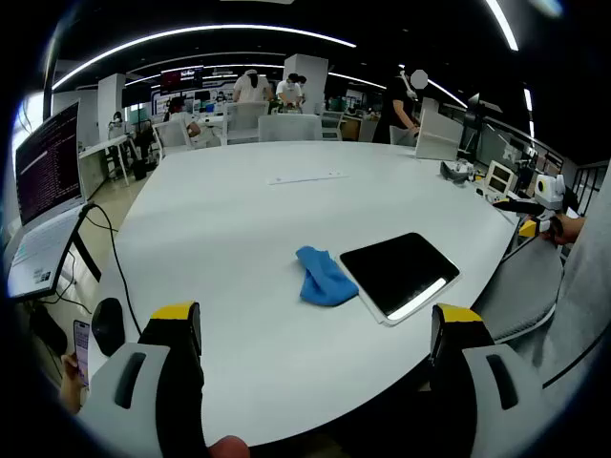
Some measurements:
Prompt: Camera distance of the surface at (406, 155) (centimetres)? A rough figure will do.
Response: About 116 centimeters

Prompt: Camera distance of the surface at (366, 155) (centimetres)? A rough figure will do.
Response: About 100 centimeters

Prompt: Camera distance of the surface at (377, 236) (centimetres)? A rough figure will do.
Response: About 43 centimeters

Prompt: Camera distance of the surface at (215, 171) (centimetres)? A rough figure will do.
Response: About 68 centimeters

Prompt: Camera distance of the surface at (438, 137) (centimetres)? A rough figure will do.
Response: About 116 centimeters

